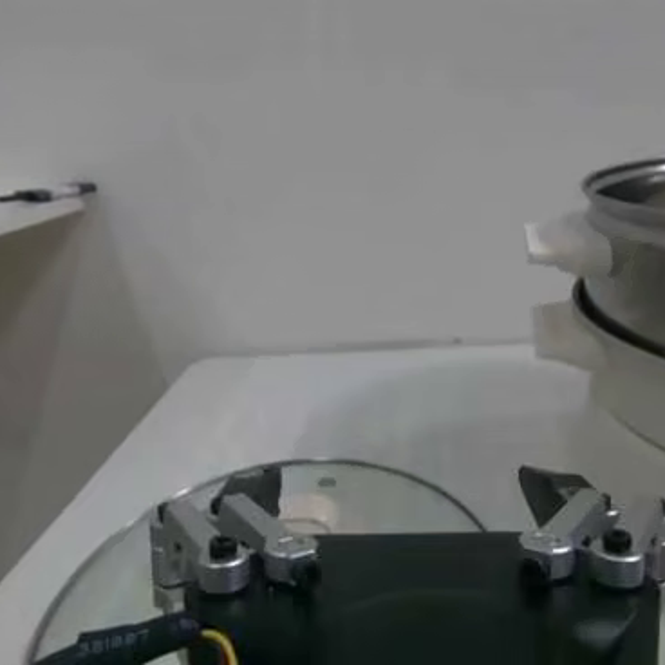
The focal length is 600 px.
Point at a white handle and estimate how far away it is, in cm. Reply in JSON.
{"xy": [568, 246], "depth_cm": 33.3}
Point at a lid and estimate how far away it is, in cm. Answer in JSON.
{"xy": [114, 599], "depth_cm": 38.1}
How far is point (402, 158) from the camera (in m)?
0.64
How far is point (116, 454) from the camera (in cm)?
54.6
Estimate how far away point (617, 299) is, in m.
0.33
